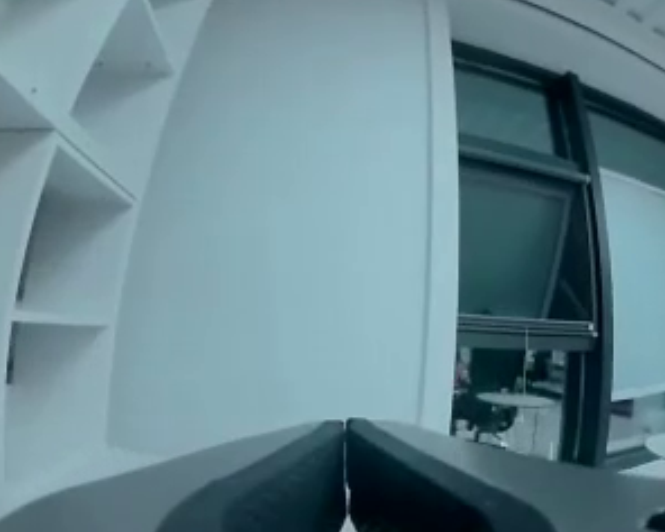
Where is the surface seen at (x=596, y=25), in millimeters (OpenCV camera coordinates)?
(1372, -1266, 1252)

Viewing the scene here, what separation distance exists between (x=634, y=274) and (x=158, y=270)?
2160 millimetres

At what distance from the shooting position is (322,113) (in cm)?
105.1

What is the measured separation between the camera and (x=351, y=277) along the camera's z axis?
966 millimetres

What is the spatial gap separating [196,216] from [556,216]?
1648 mm

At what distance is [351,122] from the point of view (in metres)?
1.056

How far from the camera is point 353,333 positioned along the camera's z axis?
0.938m

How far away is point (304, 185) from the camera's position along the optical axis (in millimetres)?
1000

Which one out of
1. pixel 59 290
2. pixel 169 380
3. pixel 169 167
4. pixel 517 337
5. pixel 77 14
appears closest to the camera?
pixel 77 14

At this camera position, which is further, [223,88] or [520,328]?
[520,328]

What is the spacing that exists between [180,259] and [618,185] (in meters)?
2.165

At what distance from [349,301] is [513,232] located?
1022 millimetres

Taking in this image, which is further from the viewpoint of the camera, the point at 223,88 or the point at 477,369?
the point at 477,369

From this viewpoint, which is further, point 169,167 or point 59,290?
point 169,167

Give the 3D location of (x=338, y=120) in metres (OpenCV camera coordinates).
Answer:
(0.016, -0.479, 1.052)

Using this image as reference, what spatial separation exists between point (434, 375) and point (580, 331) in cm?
87.0

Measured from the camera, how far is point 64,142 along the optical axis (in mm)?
387

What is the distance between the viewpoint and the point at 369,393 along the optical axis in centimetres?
91.2

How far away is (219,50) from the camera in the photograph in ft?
3.484

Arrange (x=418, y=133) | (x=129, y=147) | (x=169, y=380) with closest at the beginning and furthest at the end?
(x=129, y=147), (x=169, y=380), (x=418, y=133)

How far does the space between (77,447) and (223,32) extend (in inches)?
52.70

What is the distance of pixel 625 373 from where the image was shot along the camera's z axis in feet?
4.327

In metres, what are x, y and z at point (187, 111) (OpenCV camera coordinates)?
(-0.477, -0.507, 1.008)
